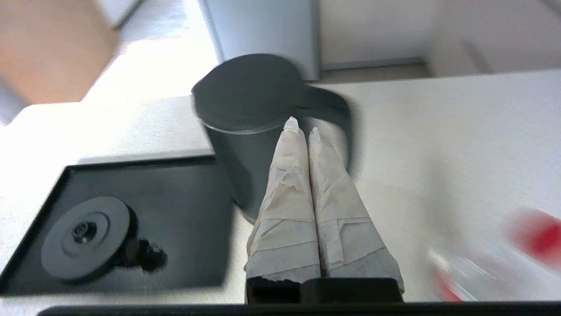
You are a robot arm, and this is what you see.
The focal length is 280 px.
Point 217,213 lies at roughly 17.3 in from the camera.
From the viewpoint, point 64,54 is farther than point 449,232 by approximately 63.0 in.
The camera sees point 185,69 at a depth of 84.3 in.
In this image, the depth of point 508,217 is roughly 15.4 in.
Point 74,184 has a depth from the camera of 19.6 in.
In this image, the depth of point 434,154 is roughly 18.5 in.
